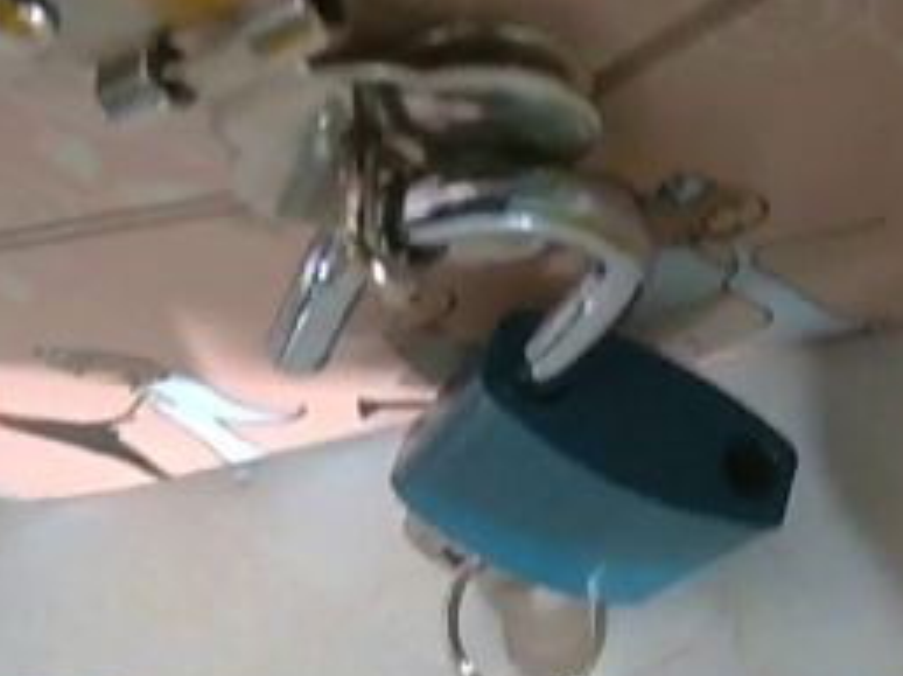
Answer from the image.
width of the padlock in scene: 2.5 cm
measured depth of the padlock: 9.8 cm
